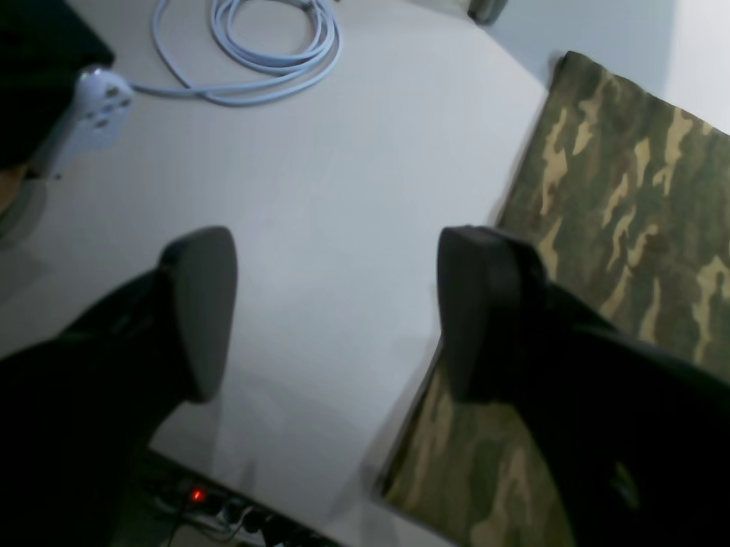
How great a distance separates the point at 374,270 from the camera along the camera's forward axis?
0.28 metres

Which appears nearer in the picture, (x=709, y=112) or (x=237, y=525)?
(x=237, y=525)

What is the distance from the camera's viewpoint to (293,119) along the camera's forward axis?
1.033ft

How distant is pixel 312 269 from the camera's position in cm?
27.1

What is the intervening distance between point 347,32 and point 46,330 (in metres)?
0.32

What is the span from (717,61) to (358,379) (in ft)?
1.63

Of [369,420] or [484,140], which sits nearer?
[369,420]

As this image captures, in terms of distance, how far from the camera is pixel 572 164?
1.154 feet

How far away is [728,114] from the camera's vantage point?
410 millimetres

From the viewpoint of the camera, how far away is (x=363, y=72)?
0.35 meters

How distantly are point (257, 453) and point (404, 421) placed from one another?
87mm

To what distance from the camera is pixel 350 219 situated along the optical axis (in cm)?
29.2

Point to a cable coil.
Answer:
(254, 38)

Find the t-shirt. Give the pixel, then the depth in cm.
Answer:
(672, 228), 34.8 cm

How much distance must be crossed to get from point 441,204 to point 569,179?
0.386ft

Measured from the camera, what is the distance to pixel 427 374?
0.852 ft

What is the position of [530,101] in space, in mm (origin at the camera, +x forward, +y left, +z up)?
(368, -144, 150)

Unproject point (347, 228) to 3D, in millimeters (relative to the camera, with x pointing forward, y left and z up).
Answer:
(289, 12, 31)

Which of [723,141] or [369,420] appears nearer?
[369,420]
